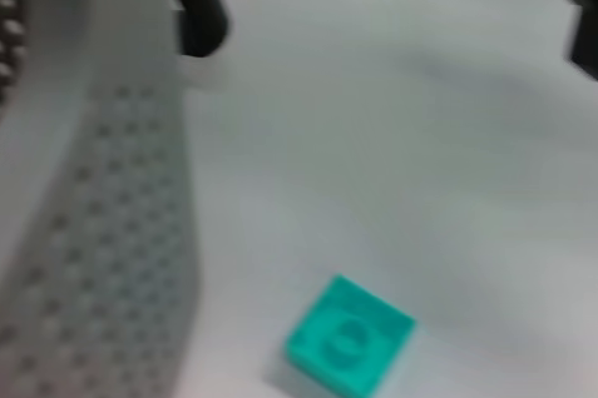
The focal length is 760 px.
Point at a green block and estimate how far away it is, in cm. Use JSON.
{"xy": [346, 343], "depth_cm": 24.3}
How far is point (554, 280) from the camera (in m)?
0.272
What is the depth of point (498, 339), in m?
0.257
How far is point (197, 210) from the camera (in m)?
0.283
